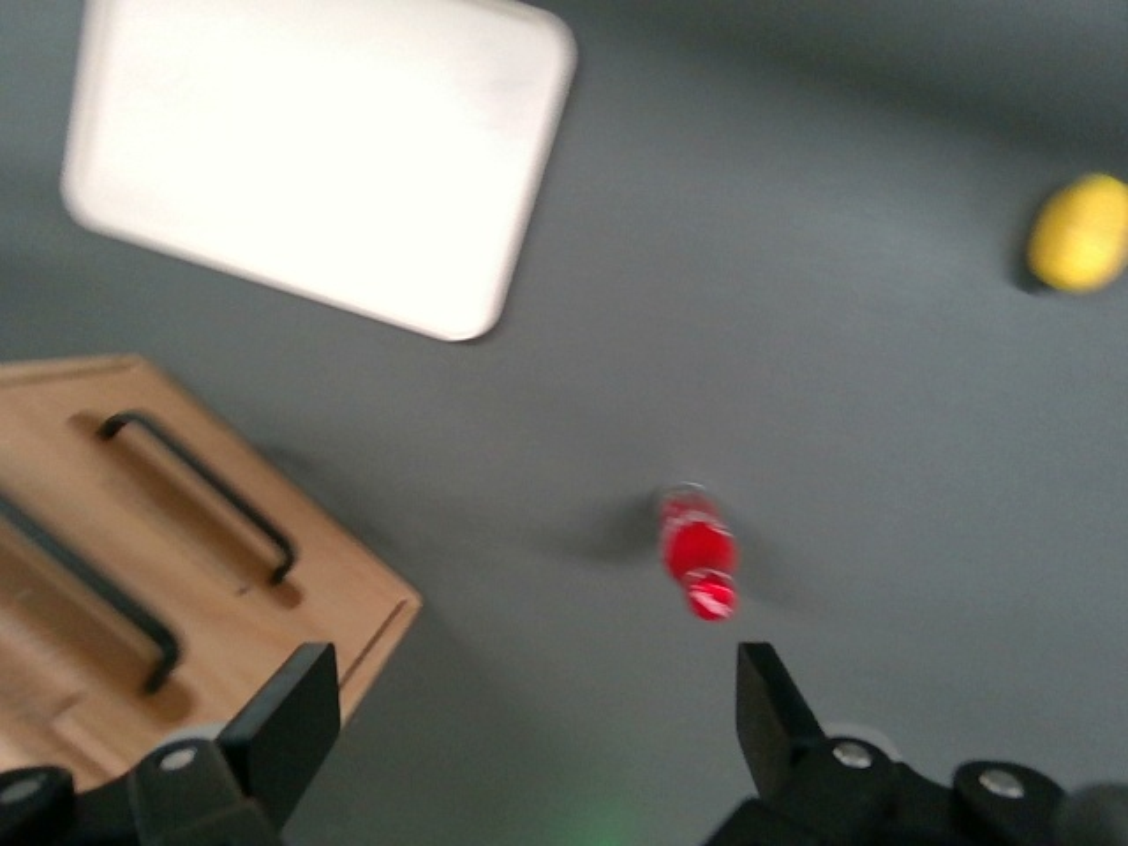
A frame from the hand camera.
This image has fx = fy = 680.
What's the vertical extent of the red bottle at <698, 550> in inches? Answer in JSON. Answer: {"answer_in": 7.2}
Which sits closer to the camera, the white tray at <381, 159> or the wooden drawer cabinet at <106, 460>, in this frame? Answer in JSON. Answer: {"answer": "wooden drawer cabinet"}
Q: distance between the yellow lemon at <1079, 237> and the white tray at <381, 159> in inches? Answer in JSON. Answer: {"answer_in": 22.2}
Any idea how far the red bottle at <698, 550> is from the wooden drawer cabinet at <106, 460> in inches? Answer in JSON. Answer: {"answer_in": 16.5}
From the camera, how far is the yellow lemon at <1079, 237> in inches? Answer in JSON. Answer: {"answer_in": 20.7}
